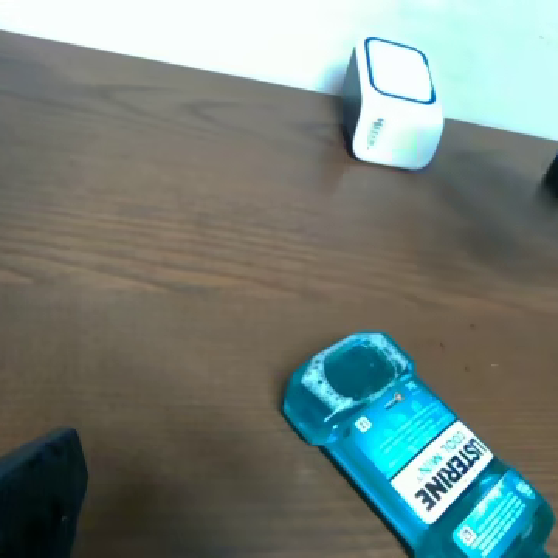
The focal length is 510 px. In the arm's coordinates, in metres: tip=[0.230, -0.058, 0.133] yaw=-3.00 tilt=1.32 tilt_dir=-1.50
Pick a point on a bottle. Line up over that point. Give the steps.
Bottle: pixel (419, 464)
Going straight down, the gripper lands: below the image
Offset right in the image ~ 0.083 m
Offset up in the image ~ 0.072 m
Image right, in the arm's axes = (cos(yaw), sin(yaw)) = (cos(-3.00), sin(-3.00)) = (-0.990, -0.141)
Image up, in the arm's axes = (-sin(yaw), cos(yaw)) = (0.141, -0.990)
Move = offset right * image right + offset up * image up = 0.083 * (-0.990, -0.141) + 0.072 * (0.141, -0.990) = (-0.072, -0.083) m
Goal = tip + move = (0.230, -0.058) + (-0.072, -0.083) = (0.158, -0.141) m
Length of the move = sqrt((-0.072)**2 + (-0.083)**2) = 0.110 m
Lined up to begin with (within 0.02 m)? 0.110 >= 0.02, so no
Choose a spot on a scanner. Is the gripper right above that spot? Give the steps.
Scanner: pixel (394, 126)
Going straight down, the gripper lands: below the image
Offset right in the image ~ 0.097 m
Offset up in the image ~ 0.406 m
Image right, in the arm's axes = (cos(yaw), sin(yaw)) = (cos(-3.00), sin(-3.00)) = (-0.990, -0.141)
Image up, in the arm's axes = (-sin(yaw), cos(yaw)) = (0.141, -0.990)
Move = offset right * image right + offset up * image up = 0.097 * (-0.990, -0.141) + 0.406 * (0.141, -0.990) = (-0.039, -0.416) m
Goal = tip + move = (0.230, -0.058) + (-0.039, -0.416) = (0.191, -0.474) m
Length of the move = sqrt((-0.039)**2 + (-0.416)**2) = 0.418 m
Lined up (within 0.02 m)? 0.418 >= 0.02, so no
